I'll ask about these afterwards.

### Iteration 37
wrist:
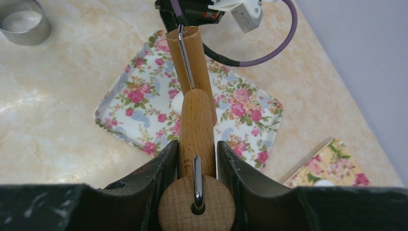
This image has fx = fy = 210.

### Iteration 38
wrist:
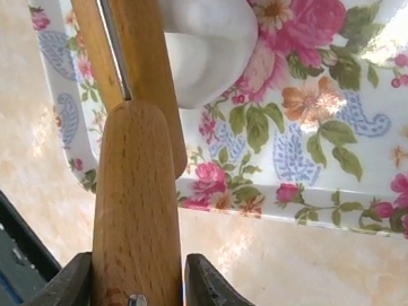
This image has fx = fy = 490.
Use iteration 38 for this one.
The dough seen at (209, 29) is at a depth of 8 in.
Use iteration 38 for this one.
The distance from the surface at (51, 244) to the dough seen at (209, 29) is 10 in.
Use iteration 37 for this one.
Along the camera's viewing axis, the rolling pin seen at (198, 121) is 6 in out.
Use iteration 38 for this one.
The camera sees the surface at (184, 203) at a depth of 10 in.
